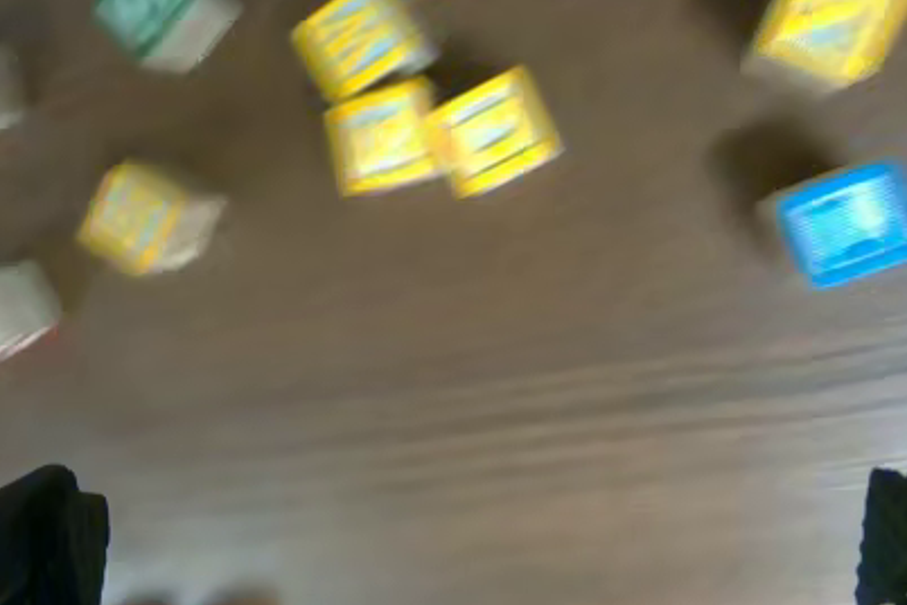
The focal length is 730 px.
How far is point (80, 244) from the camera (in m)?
0.31
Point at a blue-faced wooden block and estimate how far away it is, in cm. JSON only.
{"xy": [849, 217], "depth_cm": 21.8}
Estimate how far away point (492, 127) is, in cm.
24.0
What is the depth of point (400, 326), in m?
0.28
